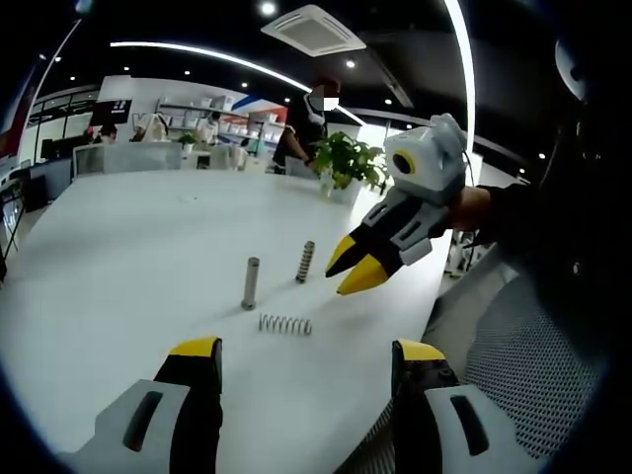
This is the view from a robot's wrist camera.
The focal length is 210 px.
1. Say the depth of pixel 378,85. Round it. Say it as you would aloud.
Three hundred thirty-two centimetres
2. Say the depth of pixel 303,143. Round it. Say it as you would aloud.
One hundred forty-five centimetres
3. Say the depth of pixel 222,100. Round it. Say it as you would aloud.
Three hundred eighty centimetres
